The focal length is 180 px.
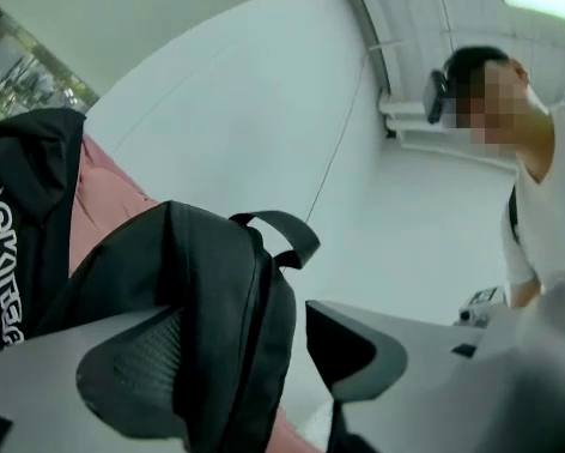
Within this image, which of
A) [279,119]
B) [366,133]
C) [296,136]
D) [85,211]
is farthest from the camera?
[366,133]

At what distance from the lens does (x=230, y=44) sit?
1.169 feet

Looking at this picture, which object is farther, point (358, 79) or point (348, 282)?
point (348, 282)

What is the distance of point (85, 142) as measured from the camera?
187 millimetres

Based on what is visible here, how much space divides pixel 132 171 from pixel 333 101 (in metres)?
0.953

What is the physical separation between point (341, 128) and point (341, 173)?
0.255 meters

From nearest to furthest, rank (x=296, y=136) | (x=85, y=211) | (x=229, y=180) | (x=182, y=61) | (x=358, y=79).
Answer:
(x=85, y=211) < (x=182, y=61) < (x=229, y=180) < (x=296, y=136) < (x=358, y=79)

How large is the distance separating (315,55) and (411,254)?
141.5cm

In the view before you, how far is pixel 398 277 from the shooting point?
4.102 feet

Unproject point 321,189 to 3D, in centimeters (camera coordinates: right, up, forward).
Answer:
(20.0, 18.3, 91.4)

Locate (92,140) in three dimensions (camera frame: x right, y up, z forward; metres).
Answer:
(-0.353, 0.162, 0.202)

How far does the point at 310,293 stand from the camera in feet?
3.883

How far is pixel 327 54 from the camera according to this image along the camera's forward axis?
69.9cm

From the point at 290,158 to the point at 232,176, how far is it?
27.3 cm

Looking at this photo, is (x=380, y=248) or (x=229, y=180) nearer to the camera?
(x=229, y=180)

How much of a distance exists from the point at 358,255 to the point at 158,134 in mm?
1478

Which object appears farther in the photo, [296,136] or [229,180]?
[296,136]

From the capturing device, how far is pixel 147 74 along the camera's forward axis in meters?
0.240

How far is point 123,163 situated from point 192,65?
0.293 metres

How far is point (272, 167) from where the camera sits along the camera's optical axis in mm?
621

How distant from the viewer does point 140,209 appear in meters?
0.276

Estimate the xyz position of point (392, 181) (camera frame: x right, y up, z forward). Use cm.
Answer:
(101.8, 39.2, 156.3)

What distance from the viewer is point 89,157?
19.8 centimetres
